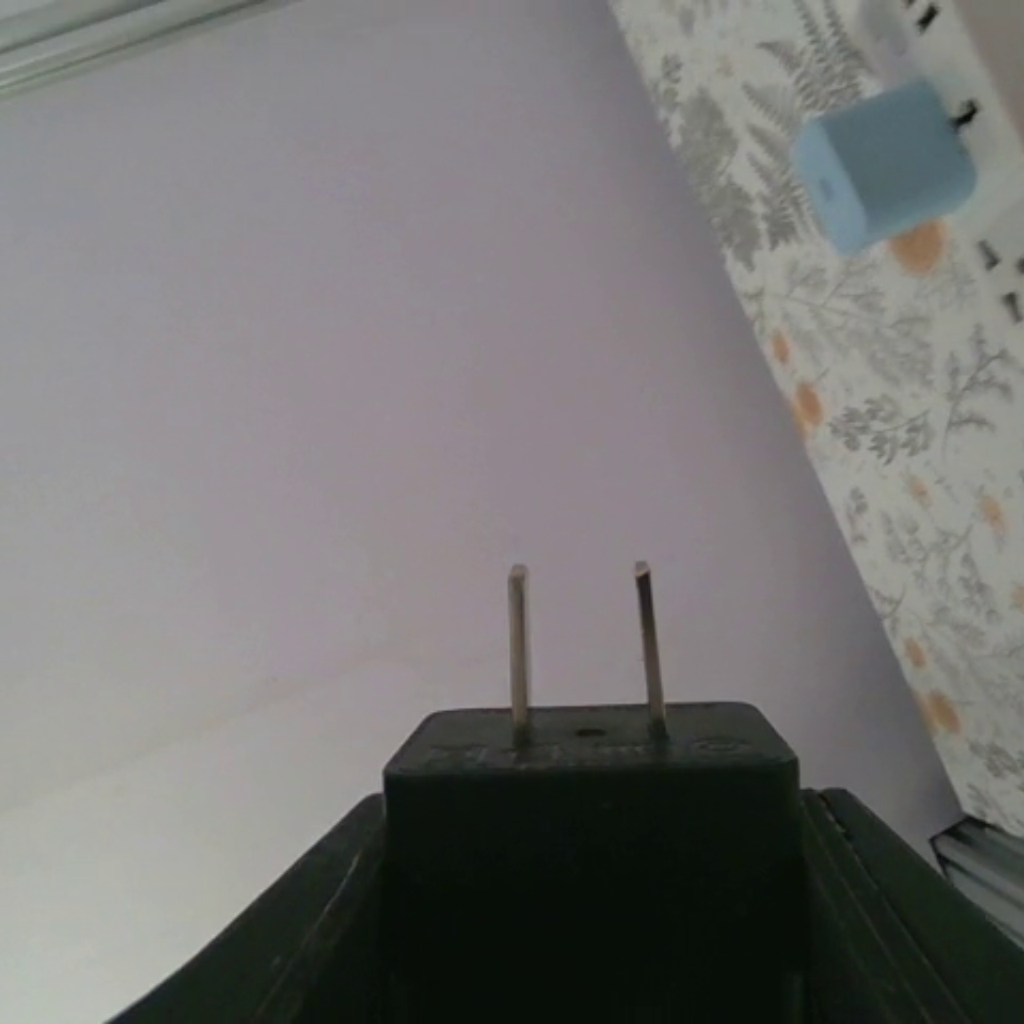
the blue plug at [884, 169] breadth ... 5 centimeters
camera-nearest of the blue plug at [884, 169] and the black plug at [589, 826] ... The black plug
